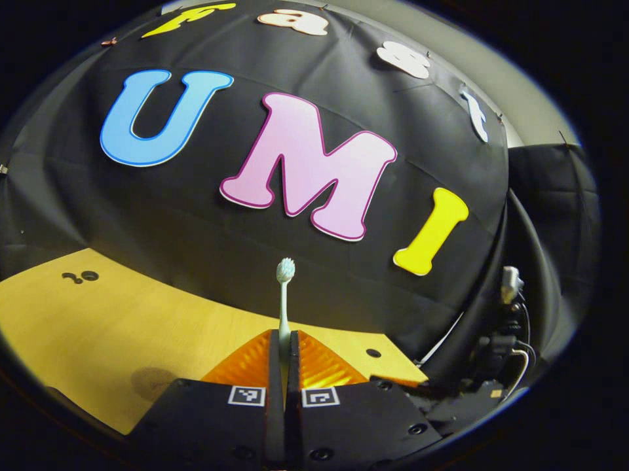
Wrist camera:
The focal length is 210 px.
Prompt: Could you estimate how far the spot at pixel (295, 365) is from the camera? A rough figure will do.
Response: 9 cm

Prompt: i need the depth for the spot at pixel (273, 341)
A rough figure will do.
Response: 11 cm

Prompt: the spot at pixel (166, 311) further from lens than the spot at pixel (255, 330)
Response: no

